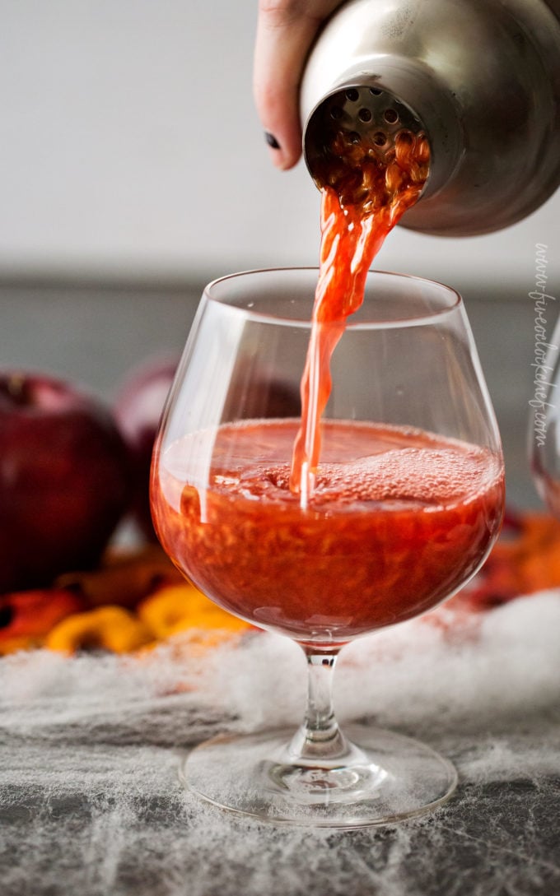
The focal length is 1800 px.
Prompt: Which of the red apple near x=142, y=426 and the glass stem near x=319, y=715 is at the greater distance from the camera?
Response: the red apple

Prompt: From the image, estimate how long the glass stem near x=319, y=715 really is. Answer in inches.
Response: 1.2in

Prompt: Please give distance of the red apple near x=142, y=426 from the glass foot base near x=320, y=786. Answer in inches.
Response: 9.4in

